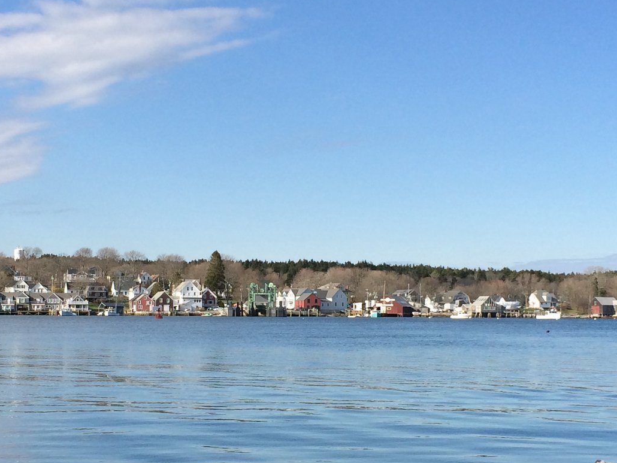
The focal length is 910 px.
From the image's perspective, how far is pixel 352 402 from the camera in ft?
88.1

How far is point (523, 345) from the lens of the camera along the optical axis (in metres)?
75.6

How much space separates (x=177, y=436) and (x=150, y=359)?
2973cm

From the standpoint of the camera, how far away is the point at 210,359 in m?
49.6

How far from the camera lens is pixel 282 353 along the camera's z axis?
56.9 meters

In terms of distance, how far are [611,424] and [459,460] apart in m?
7.59

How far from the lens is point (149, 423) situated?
843 inches

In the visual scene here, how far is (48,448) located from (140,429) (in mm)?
3337

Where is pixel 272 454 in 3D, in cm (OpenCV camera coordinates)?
(-68, 427, 1697)

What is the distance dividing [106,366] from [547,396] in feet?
72.4

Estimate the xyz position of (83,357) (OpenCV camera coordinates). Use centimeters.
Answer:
(-1285, 727, 5099)

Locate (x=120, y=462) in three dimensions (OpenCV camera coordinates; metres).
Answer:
(-3.39, 4.19, 15.99)

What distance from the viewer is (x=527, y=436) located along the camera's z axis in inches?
775

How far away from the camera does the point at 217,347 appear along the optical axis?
207 ft

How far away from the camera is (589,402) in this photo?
90.8 feet

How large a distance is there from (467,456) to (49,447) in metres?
8.12

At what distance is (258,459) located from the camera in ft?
53.4
